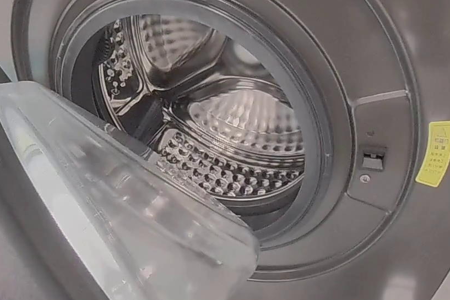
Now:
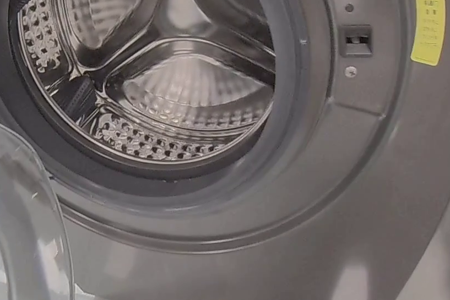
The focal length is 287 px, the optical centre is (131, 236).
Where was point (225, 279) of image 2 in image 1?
[255, 299]
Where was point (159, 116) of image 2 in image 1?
[218, 135]
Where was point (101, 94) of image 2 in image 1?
[168, 111]
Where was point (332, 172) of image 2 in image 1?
[344, 242]
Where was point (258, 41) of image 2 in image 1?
hidden
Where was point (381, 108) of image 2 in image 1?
[388, 206]
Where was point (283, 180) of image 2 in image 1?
[305, 240]
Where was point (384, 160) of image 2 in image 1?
[386, 243]
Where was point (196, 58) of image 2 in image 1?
[257, 92]
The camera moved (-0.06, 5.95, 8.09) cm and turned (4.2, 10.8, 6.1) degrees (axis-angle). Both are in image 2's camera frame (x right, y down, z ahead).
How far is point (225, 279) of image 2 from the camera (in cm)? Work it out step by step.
Same point in image 1: (255, 299)
Lens distortion: too large to triangulate
Depth ~ 38.7 cm
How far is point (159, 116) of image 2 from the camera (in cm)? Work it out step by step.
Same point in image 1: (218, 135)
Lens distortion: too large to triangulate
Depth ~ 53.9 cm
